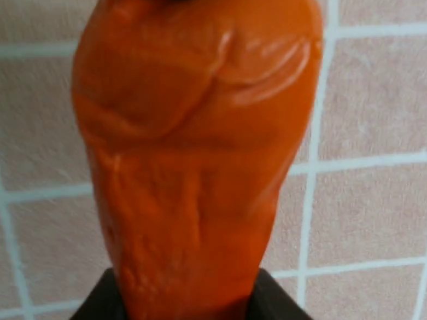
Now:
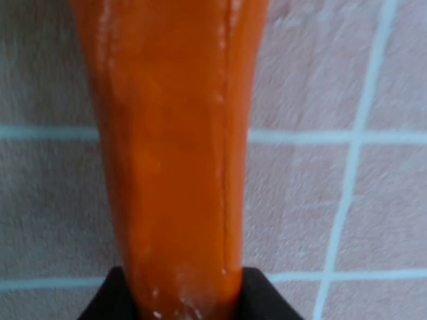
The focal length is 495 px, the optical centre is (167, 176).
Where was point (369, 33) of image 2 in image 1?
out of view
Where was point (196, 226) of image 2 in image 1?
out of view
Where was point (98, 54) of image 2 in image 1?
moved
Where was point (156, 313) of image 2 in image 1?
moved
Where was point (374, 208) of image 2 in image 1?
out of view
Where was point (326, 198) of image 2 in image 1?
out of view
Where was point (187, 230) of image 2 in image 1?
out of view
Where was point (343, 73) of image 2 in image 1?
out of view
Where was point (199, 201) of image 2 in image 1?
out of view
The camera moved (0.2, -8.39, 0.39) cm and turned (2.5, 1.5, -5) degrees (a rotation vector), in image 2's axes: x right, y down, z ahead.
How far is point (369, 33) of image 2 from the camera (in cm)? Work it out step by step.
Same point in image 1: out of view, so can't triangulate
Depth ≈ 10.8 cm
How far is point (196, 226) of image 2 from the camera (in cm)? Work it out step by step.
Same point in image 1: out of view, so can't triangulate
Depth ≈ 8.6 cm
